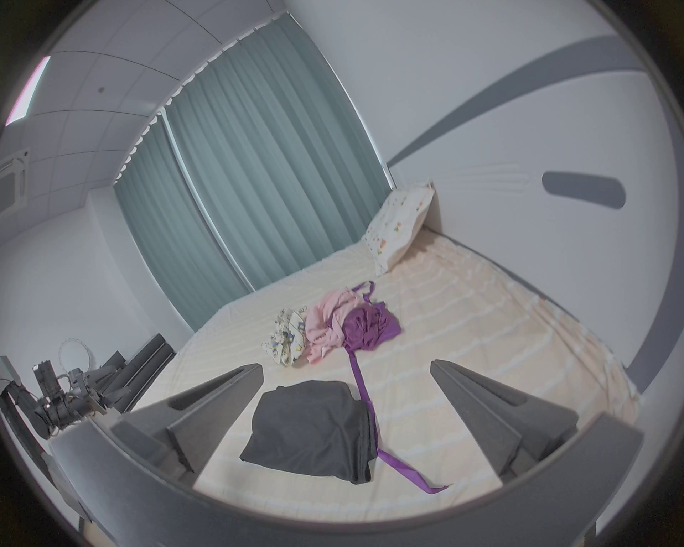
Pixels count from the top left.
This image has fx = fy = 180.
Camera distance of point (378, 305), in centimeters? 58.4
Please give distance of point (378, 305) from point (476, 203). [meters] 0.429
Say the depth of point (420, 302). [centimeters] 52.8
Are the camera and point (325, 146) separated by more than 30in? Yes
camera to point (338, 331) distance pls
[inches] 20.6
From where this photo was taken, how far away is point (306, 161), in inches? 58.0
